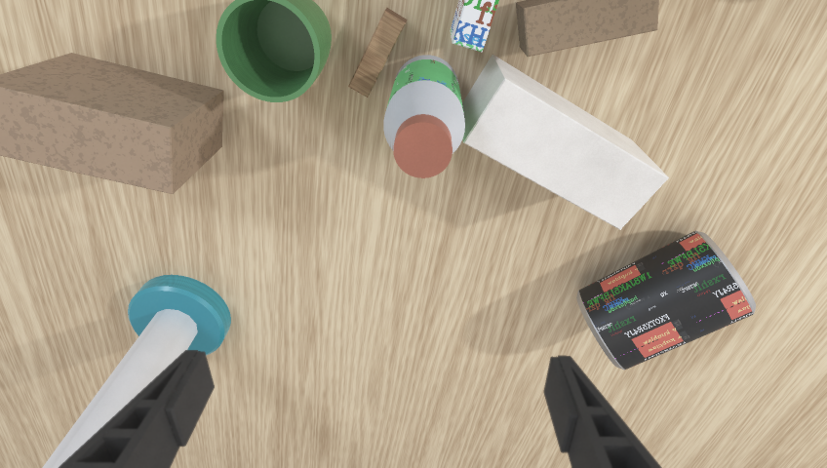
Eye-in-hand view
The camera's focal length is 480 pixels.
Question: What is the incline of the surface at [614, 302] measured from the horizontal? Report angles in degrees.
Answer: about 66 degrees

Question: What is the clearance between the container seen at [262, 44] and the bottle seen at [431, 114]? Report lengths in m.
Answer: about 0.04 m

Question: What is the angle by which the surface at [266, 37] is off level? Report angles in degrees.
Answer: about 0 degrees

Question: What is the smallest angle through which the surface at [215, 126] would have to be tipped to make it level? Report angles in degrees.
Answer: about 90 degrees

